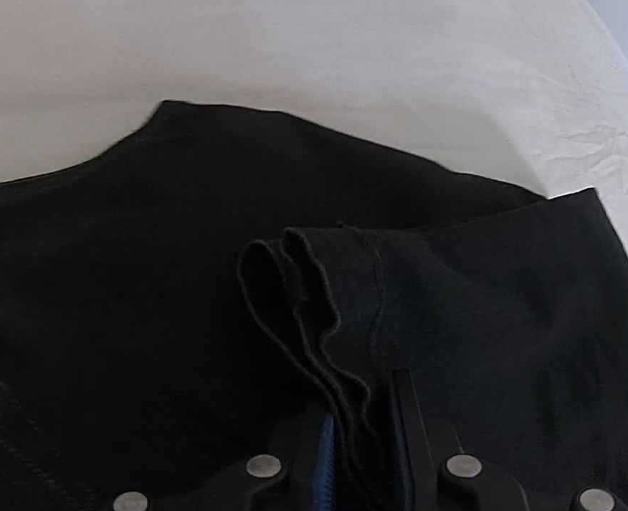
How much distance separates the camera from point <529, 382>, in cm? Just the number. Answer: 16.9
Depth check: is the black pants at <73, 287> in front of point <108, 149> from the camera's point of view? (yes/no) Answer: yes
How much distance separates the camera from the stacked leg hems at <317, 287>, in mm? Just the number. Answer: 137
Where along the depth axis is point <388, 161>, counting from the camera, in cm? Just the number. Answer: 20.7
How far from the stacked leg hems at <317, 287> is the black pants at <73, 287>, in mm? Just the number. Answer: 85
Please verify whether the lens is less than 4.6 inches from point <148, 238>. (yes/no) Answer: no
